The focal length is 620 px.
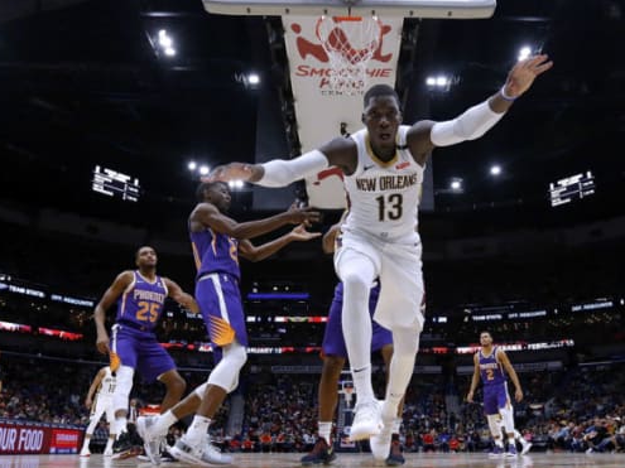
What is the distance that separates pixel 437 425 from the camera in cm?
2649

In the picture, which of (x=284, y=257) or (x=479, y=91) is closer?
(x=479, y=91)

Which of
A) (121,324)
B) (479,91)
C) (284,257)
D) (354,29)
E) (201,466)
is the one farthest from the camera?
(284,257)

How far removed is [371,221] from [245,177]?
821mm

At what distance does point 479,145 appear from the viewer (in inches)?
900

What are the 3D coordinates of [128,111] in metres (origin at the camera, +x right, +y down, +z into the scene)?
(-6.10, -4.08, 21.12)

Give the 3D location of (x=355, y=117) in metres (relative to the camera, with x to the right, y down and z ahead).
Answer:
(0.68, -1.83, 9.69)

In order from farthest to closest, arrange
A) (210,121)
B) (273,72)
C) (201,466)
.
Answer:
(210,121) → (273,72) → (201,466)

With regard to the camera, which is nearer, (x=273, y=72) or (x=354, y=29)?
(x=354, y=29)

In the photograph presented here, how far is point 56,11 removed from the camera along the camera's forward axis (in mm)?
14918

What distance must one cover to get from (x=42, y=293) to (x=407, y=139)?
2844cm

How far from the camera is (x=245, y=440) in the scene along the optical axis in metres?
23.5

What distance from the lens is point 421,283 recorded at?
3.75m

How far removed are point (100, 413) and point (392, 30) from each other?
8081 mm

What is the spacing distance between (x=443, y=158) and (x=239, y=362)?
815 inches

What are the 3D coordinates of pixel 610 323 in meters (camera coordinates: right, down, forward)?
(14.73, 4.44, 29.45)

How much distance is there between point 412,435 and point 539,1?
17.2 metres

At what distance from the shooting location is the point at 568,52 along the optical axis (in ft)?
51.9

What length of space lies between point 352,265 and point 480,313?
29912mm

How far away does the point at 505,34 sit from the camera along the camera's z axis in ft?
51.3

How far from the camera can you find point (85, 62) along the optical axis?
16.6m

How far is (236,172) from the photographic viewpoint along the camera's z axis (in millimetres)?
3426

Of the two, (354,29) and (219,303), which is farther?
(354,29)
